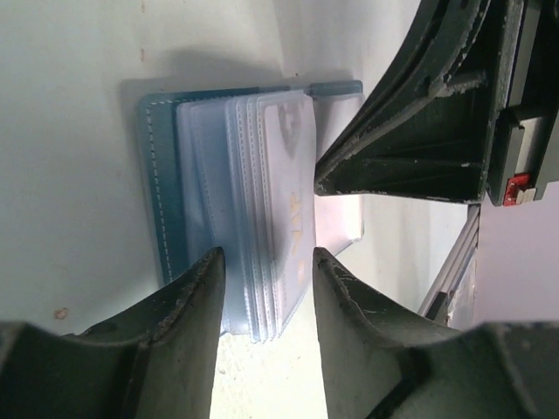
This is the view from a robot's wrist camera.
Operator: How far away does the spot at pixel <417, 318> sit from the point where this was shot, in inches? Use a full sentence.
Robot: The spot at pixel <417, 318> lies at roughly 3.1 inches from the camera.
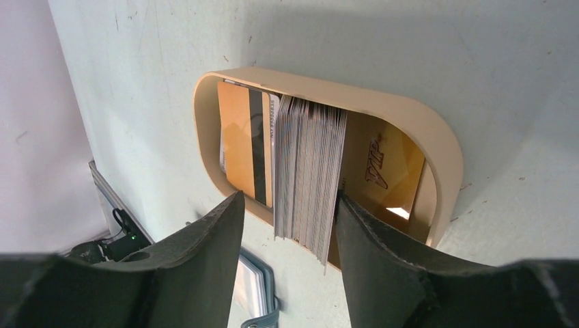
Operator: How far away does the spot at pixel <274, 285> sit from the point where this was shot, in inches? Use a full sentence.
Robot: The spot at pixel <274, 285> lies at roughly 13.0 inches from the camera.
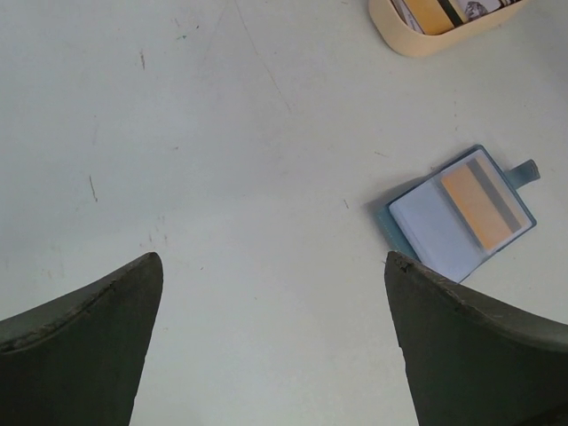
Operator: How far away does the spot at pixel <375, 210> sit from the point where this was shot, in inches? Use a full sentence.
Robot: The spot at pixel <375, 210> lies at roughly 15.2 inches from the camera.
